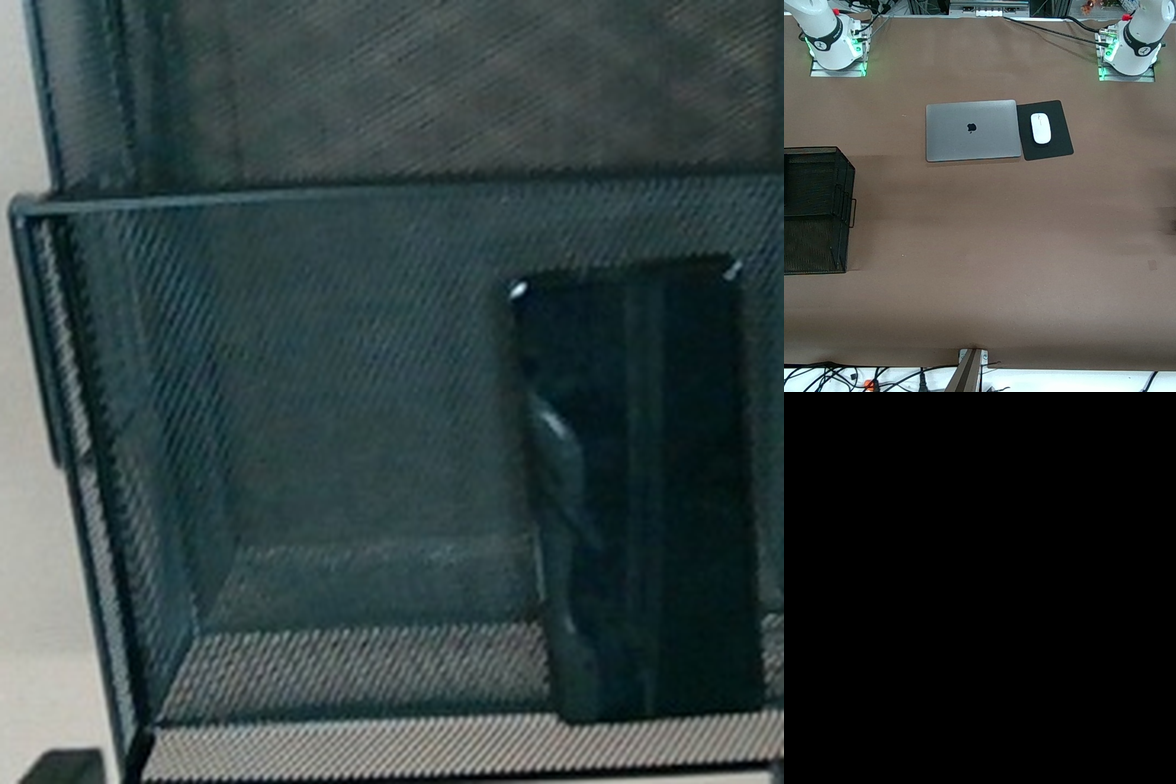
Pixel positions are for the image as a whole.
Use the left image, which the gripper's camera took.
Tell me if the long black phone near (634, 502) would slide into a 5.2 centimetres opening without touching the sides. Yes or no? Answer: No.
